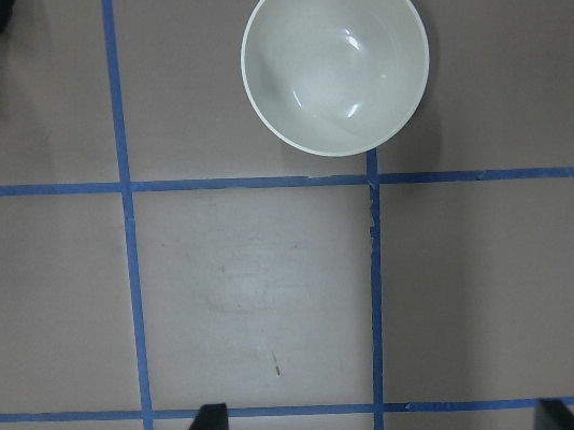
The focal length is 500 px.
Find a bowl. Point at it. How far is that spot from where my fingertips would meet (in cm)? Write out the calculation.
Where the fingertips would meet: pixel (377, 411), depth ≈ 16.0 cm
Bowl: pixel (334, 53), depth ≈ 46.3 cm
Ahead = object depth - fingertip depth = 46.3 - 16.0 = 30.3 cm
Right of the fingertips ≈ -1.7 cm
Down from the fingertips ≈ -22.5 cm
Straight-line distance = √(ahead² + right² + down²) = √(30.3² + (-1.7)² + (-22.5)²) = 37.8 cm
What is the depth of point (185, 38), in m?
0.457
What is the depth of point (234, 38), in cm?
45.9
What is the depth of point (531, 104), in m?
0.467
